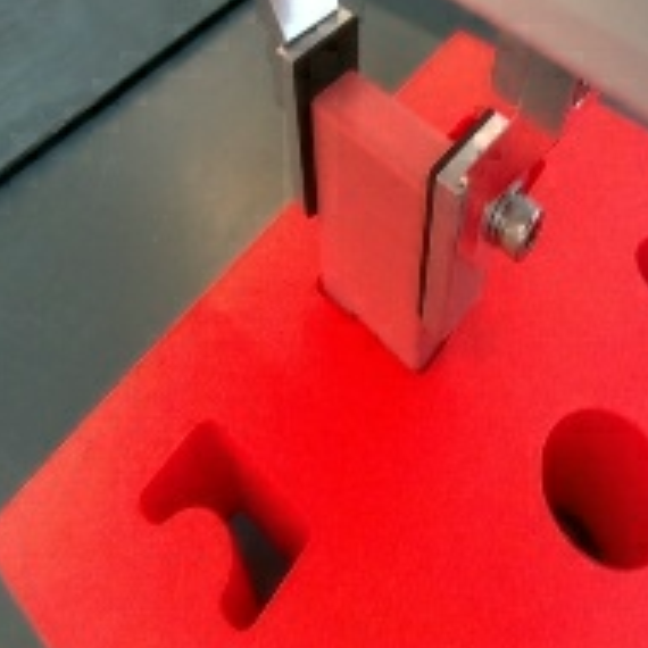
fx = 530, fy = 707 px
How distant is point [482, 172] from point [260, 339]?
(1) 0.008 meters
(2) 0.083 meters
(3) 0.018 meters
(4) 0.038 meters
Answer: 2
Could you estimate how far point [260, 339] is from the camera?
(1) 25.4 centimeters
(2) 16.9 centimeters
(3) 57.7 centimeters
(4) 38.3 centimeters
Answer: 2
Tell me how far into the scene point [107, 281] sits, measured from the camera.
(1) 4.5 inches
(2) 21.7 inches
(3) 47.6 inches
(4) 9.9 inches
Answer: 4
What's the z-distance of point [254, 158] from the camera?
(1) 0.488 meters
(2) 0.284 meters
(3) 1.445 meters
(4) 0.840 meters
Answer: 2
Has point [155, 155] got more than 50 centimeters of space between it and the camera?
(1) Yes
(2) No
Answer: 2
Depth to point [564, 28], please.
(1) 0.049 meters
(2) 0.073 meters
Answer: 2
